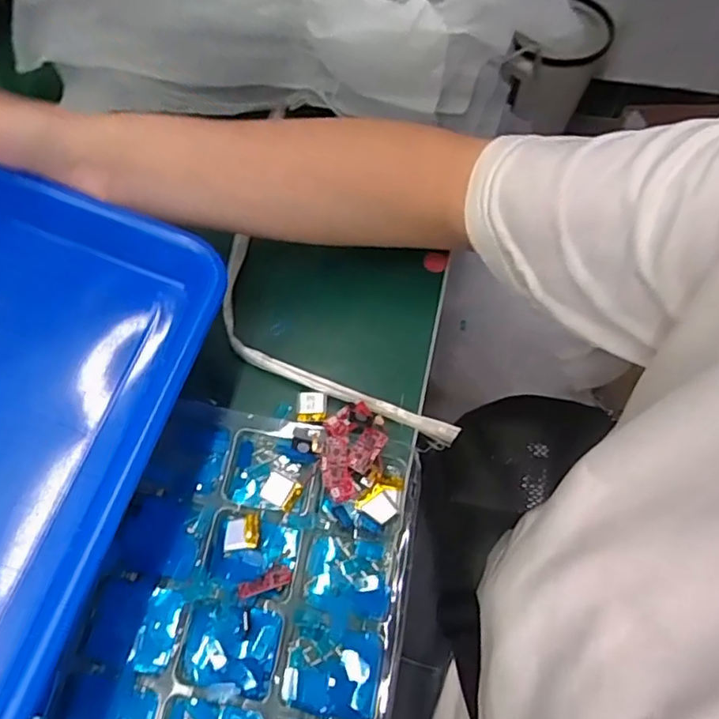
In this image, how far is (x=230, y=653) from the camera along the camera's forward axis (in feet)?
0.966

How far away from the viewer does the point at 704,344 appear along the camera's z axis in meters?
0.255

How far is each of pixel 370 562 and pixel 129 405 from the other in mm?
161

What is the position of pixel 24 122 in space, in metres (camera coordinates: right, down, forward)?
(-0.177, -0.124, 0.305)

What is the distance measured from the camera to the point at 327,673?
297mm

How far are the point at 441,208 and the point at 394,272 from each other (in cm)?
7.2

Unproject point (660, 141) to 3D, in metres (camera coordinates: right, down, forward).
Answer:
(0.124, -0.089, 0.265)

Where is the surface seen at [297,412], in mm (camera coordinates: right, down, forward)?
(-40, 35, 367)

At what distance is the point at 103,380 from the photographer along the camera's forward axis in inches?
11.58

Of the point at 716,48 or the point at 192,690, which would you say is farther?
the point at 716,48

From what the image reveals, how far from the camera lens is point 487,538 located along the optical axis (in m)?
0.496

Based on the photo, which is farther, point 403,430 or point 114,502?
point 403,430

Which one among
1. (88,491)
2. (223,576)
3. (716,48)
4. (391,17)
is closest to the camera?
(88,491)

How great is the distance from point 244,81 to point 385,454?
0.979 ft

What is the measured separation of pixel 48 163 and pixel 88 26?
158 mm

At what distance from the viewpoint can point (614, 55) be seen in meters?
1.215

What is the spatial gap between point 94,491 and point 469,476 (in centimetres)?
29.0

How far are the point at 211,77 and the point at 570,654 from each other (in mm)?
439

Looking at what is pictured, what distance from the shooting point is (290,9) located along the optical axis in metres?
0.386

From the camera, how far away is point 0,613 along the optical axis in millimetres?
235

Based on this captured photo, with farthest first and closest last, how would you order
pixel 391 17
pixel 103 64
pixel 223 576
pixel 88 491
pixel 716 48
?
pixel 716 48 > pixel 103 64 > pixel 391 17 > pixel 223 576 > pixel 88 491

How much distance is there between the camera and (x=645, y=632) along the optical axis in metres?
0.232

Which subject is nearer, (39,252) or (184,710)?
(184,710)
